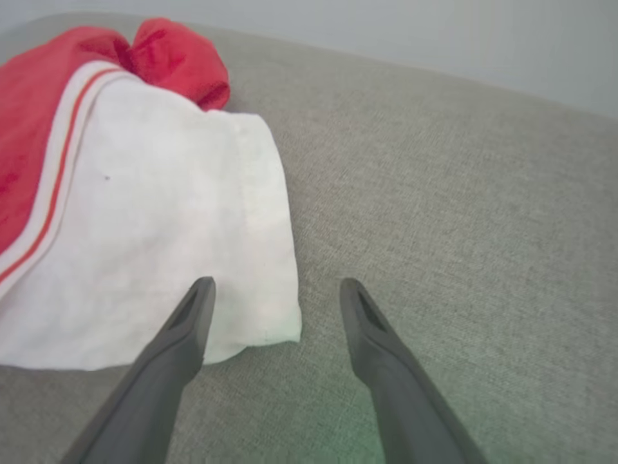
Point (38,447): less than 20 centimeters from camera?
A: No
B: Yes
B
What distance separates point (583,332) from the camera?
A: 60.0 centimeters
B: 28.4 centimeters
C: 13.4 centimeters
C
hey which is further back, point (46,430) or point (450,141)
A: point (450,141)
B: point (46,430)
A
